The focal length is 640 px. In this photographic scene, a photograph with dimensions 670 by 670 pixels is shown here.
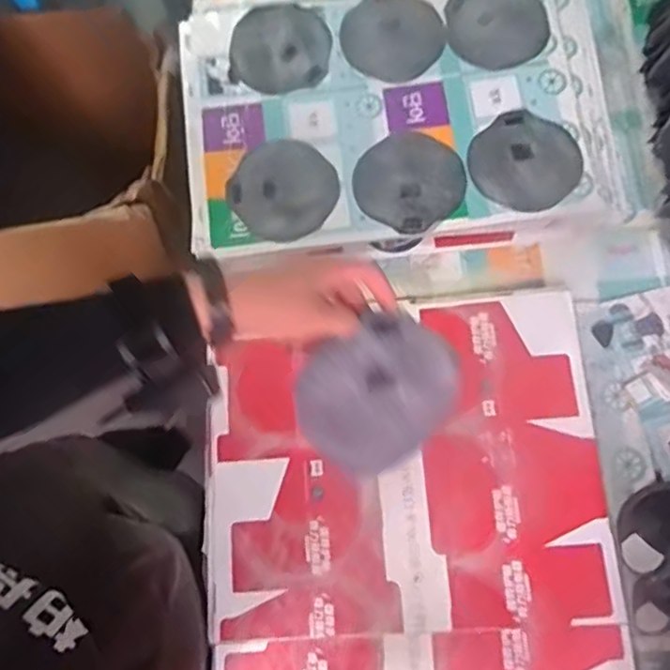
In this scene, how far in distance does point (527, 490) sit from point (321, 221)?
43.5cm

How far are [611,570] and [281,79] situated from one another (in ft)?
2.586

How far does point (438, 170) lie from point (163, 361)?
1.794ft

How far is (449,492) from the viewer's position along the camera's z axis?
786 millimetres

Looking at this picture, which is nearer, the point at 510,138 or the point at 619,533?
the point at 619,533

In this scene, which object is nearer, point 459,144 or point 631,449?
point 631,449

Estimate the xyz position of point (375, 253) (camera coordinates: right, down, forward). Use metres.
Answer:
(0.056, -0.110, 0.869)

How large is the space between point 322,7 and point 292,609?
0.852 metres

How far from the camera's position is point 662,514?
2.453ft

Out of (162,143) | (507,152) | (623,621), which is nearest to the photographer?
(623,621)

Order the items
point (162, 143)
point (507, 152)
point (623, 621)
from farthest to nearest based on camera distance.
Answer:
point (162, 143)
point (507, 152)
point (623, 621)

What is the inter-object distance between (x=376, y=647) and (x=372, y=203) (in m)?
0.560

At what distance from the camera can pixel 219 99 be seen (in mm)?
928

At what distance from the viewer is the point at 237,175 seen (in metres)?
0.893

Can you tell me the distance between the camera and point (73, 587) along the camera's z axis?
1.636ft

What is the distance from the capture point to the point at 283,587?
0.755 meters

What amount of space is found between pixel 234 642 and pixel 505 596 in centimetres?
31.9

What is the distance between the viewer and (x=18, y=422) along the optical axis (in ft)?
1.551

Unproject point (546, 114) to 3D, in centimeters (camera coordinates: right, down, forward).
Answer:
(30.2, -31.5, 91.1)

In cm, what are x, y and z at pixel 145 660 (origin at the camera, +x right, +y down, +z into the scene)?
(-15.5, 26.7, 52.4)

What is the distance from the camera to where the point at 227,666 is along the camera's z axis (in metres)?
0.733

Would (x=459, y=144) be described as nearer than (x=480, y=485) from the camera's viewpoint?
No

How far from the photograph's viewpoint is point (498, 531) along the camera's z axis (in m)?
0.759
